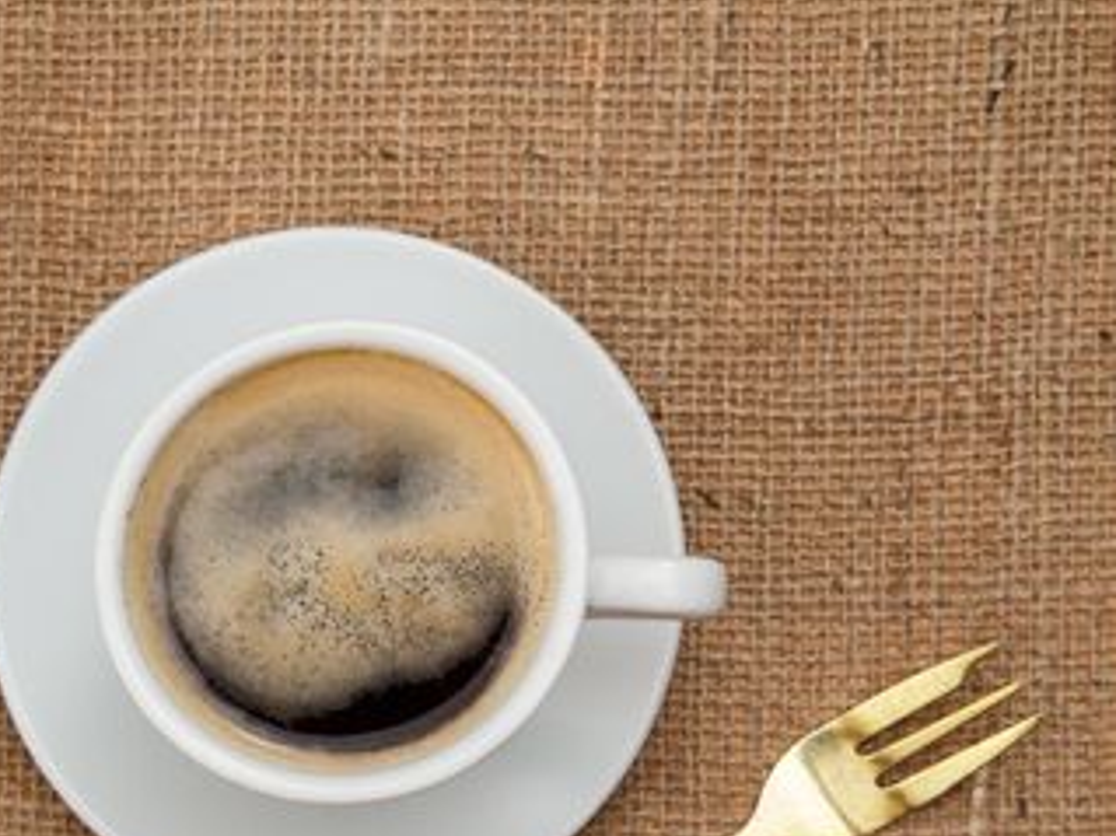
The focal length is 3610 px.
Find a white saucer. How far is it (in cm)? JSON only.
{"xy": [190, 795], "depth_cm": 72.2}
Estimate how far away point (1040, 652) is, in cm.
73.9
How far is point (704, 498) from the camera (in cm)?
74.0
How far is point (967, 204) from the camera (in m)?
0.741
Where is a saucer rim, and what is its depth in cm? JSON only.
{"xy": [12, 659], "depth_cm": 72.1}
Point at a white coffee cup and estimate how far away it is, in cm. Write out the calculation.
Position in the image: (481, 722)
Opposite edges: (96, 589), (725, 575)
Size in the image = √((725 − 96)² + (589 − 575)²) = 629 px
Physical size ≈ 11.5 cm
Depth = focal length × physical size ÷ size in the image = 3610 × 11.5 ÷ 629 = 66.0 cm
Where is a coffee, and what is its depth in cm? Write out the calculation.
Position in the image: (341, 557)
Opposite edges: (134, 624), (540, 487)
Size in the image = √((540 − 134)² + (624 − 487)²) = 428 px
Physical size ≈ 8.1 cm
Depth = focal length × physical size ÷ size in the image = 3610 × 8.1 ÷ 428 = 68.3 cm
